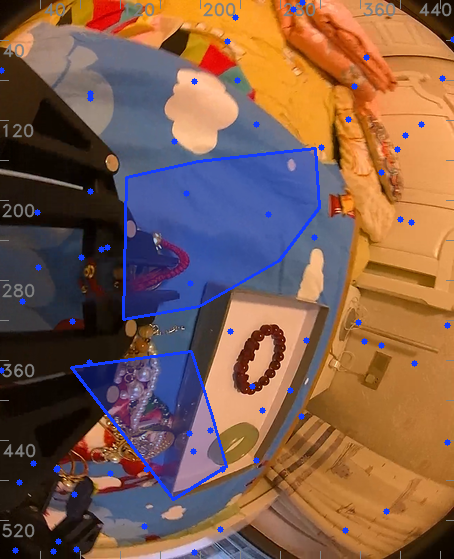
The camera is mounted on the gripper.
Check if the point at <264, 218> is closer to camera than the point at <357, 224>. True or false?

true

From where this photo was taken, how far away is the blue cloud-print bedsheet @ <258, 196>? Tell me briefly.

It's roughly 7.1 inches from the lens.

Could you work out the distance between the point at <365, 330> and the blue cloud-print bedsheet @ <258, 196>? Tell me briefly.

Estimated: 37.7 inches.

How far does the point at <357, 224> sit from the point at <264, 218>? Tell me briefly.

It's about 10.8 inches.

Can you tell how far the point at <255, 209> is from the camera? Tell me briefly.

Maybe 7.2 inches.

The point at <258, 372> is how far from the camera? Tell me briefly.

Maybe 9.2 inches.

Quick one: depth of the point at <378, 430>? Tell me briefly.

About 24.6 inches.

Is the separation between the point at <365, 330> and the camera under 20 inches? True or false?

false

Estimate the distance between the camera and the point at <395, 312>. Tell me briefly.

I'd estimate 28.8 inches.

